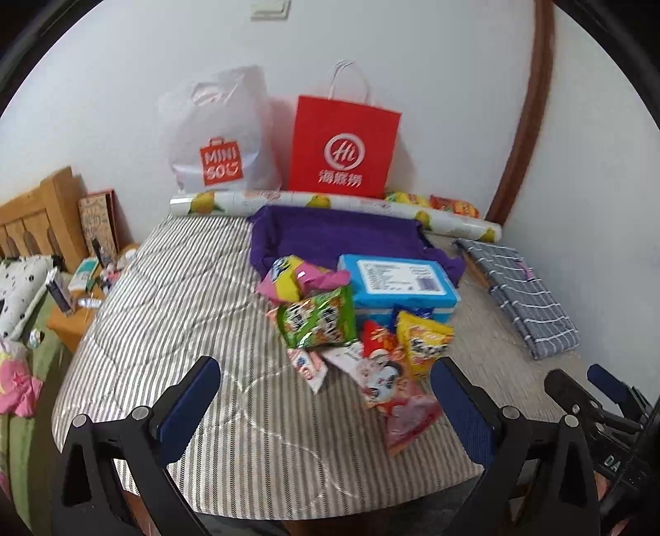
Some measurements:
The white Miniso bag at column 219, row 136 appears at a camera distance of 41 cm.
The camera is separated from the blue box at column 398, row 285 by 31 cm.
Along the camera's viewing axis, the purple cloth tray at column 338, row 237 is 49 cm out.
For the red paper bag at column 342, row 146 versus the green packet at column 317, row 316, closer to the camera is the green packet.
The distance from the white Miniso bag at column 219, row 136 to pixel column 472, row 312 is 58 cm.
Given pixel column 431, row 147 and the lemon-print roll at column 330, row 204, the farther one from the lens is pixel column 431, row 147.
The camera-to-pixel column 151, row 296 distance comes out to 31 cm.
